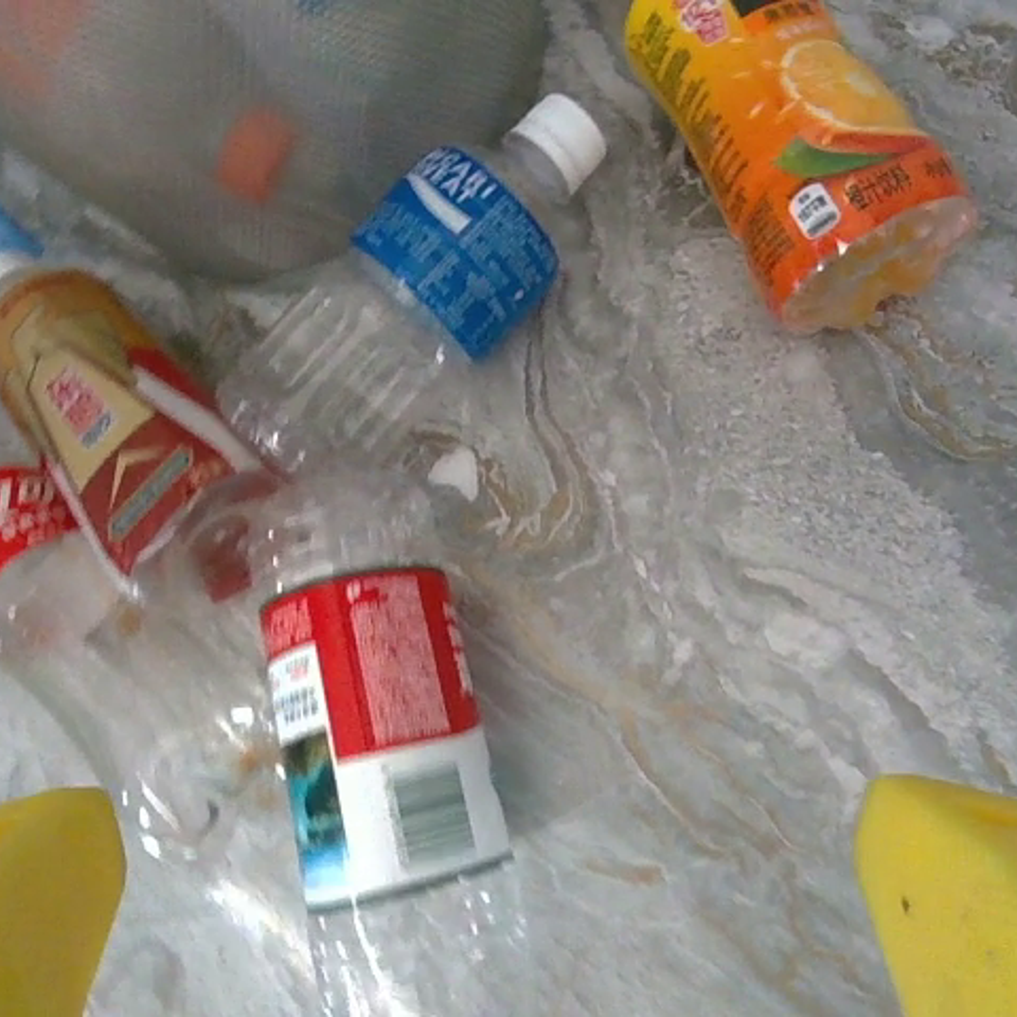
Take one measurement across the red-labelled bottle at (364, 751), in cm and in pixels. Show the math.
True size ≈ 6.0 cm
Endpoints: (282, 777), (479, 717)
Apparent size = √((479 - 282)² + (777 - 717)²) = 206 px
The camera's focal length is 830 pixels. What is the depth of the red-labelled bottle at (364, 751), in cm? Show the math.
Depth = focal length × true size / apparent size = 830 × 6.0 / 206 = 24.2 cm
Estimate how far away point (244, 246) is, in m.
0.321
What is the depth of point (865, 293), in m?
0.259
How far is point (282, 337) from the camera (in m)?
0.322
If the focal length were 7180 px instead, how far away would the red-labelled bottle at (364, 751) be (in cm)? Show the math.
Depth = focal length × true size / apparent size = 7180 × 6.0 / 206 = 209.1 cm
